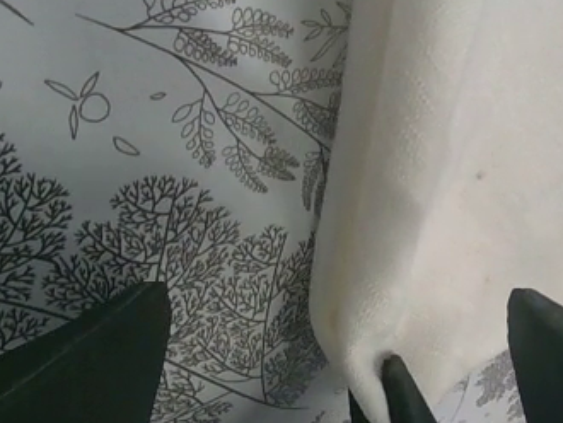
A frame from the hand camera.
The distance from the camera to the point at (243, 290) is 7 inches.
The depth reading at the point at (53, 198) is 5 inches.
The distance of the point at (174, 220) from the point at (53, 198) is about 1 inch.
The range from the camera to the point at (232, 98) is 6 inches.
